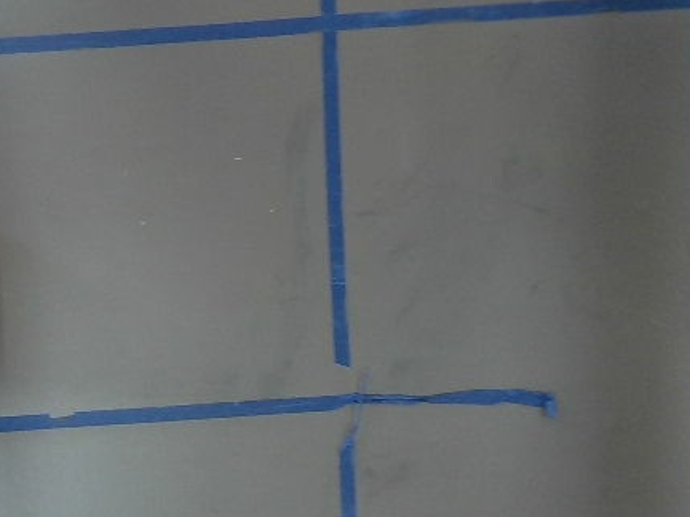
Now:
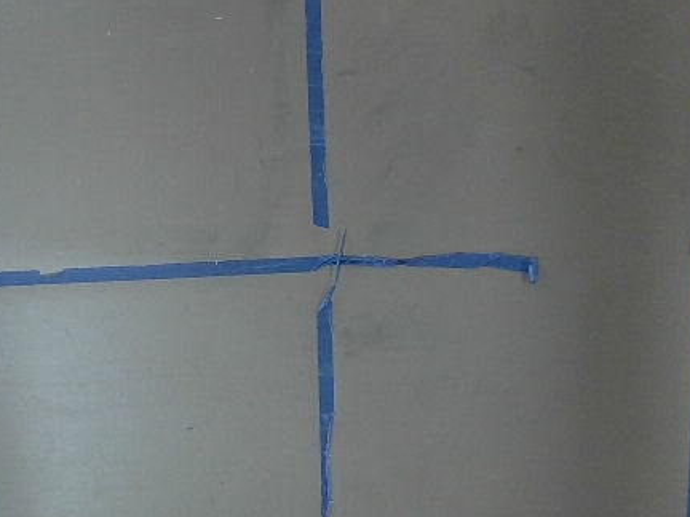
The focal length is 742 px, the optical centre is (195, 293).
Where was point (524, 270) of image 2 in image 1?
[542, 406]
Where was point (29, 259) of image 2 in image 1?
[39, 402]
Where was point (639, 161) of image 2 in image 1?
[647, 299]
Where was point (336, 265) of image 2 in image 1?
[358, 404]
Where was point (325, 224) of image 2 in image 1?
[346, 362]
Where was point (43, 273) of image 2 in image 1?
[54, 417]
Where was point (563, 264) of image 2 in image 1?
[579, 399]
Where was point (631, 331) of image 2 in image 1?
[645, 463]
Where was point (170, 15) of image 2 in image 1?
[188, 155]
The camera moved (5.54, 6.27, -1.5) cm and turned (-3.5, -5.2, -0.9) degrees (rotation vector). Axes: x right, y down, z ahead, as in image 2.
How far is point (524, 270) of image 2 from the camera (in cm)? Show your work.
Same point in image 1: (542, 406)
Lens distortion: small
Without the rotation = (542, 406) rotated by (3.5, 5.2, 0.9) degrees = (623, 370)
Shift in y = 370 - 270 = 100 px
Pixels from centre = 370 - 293 = 77 px
Depth = (focal length * move down - pixels from centre * move ahead) / shift = (742 * 6.27 - 77 * (-1.5)) / 100 = (4652.34 - (-115.5)) / 100 = 4767.84 / 100 = 47.7 cm
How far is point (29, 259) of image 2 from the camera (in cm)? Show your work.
Same point in image 1: (39, 402)
Lens distortion: small
Without the rotation = (39, 402) rotated by (3.5, 5.2, 0.9) degrees = (108, 353)
Shift in y = 353 - 259 = 94 px
Pixels from centre = 353 - 293 = 60 px
Depth = (focal length * move down - pixels from centre * move ahead) / shift = (742 * 6.27 - 60 * (-1.5)) / 94 = (4652.34 - (-90)) / 94 = 4742.34 / 94 = 50.5 cm
